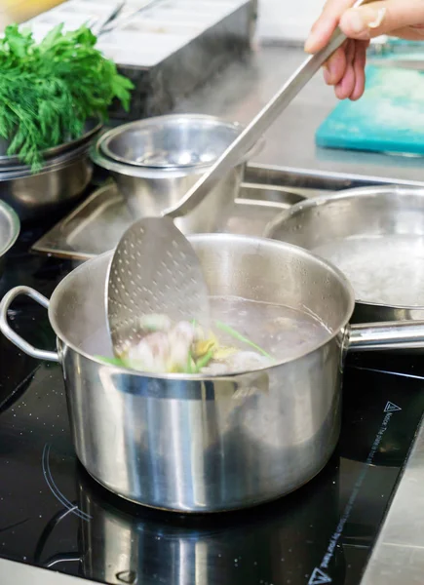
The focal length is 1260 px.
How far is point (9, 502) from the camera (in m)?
0.930
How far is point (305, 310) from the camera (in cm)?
104.4
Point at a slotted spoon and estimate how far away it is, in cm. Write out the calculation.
Location: (153, 280)
Opposite edges: (118, 355), (173, 223)
Span in pixels = √((173 - 118)² + (355 - 223)²) = 143 px
Real span ≈ 11.1 cm
Depth = focal length × real span / span in pixels = 1260 × 11.1 / 143 = 97.8 cm
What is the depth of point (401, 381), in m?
1.055
